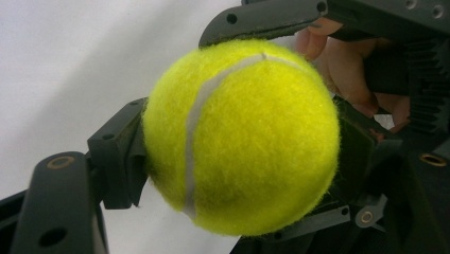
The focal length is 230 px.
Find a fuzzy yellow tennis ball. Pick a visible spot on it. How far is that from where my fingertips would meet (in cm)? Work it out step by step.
Where the fingertips would meet: pixel (235, 117), depth ≈ 10.8 cm
Fuzzy yellow tennis ball: pixel (239, 118), depth ≈ 5.1 cm
Forward = object depth - fingertip depth = 5.1 - 10.8 = -5.7 cm
Right of the fingertips ≈ -0.2 cm
Down from the fingertips ≈ 0.3 cm
Total distance = sqrt(forward^2 + right^2 + down^2) = sqrt((-5.7)^2 + (-0.2)^2 + 0.3^2) = 5.7 cm
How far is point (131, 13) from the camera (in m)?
0.138
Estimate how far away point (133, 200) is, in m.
0.078
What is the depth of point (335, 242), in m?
0.275
